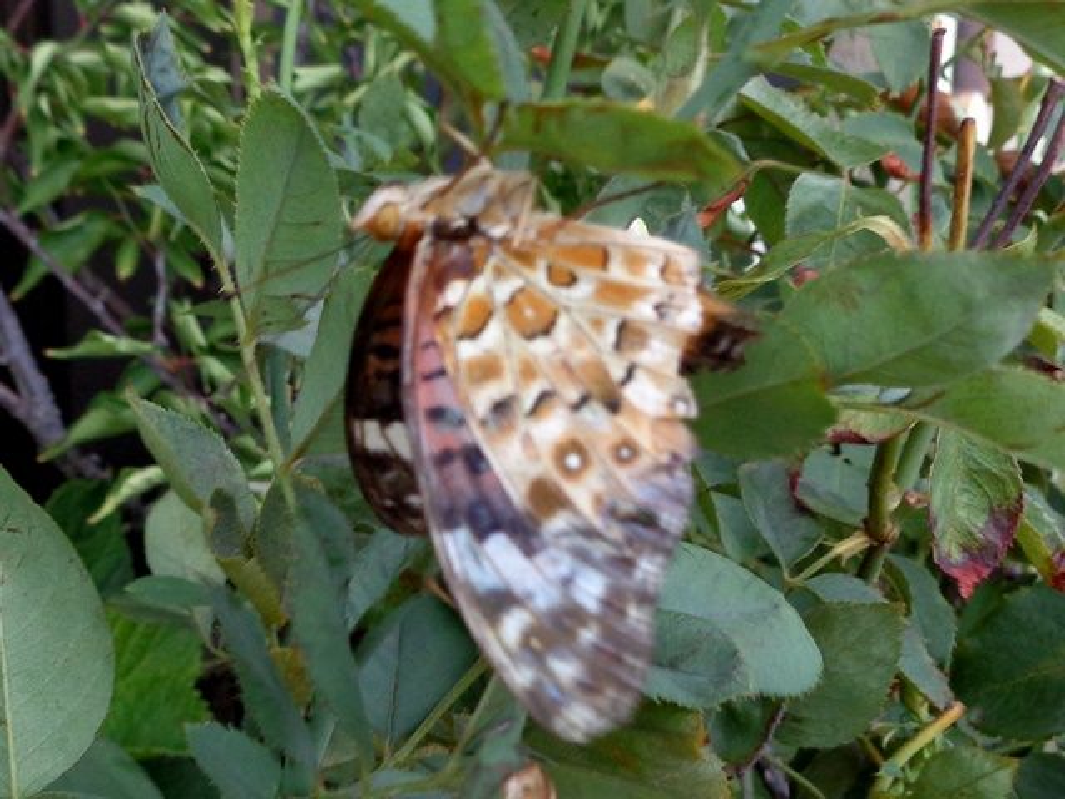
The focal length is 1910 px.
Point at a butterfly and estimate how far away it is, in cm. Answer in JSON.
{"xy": [531, 426], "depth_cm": 13.7}
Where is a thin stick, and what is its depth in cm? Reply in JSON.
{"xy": [929, 142], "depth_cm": 16.8}
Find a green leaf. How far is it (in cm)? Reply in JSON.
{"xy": [326, 615], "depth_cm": 13.2}
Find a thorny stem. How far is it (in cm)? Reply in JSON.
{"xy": [952, 243], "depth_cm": 16.2}
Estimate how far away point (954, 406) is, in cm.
14.4
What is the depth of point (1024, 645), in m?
0.192
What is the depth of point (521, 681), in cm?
12.5
